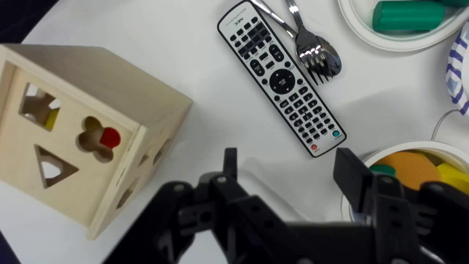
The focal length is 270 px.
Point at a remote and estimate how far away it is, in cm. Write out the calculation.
Position in the image: (282, 80)
Edges: (263, 92), (298, 67)
Size in the image = sqrt((298 - 263)^2 + (92 - 67)^2) = 43 px
Real size: about 4.8 cm
Depth = focal length * real size / size in the image = 270 * 4.8 / 43 = 30.1 cm
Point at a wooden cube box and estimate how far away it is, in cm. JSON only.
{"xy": [91, 128], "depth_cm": 24.8}
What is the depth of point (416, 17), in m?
0.277
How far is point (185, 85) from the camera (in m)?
0.347
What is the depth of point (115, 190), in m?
0.241
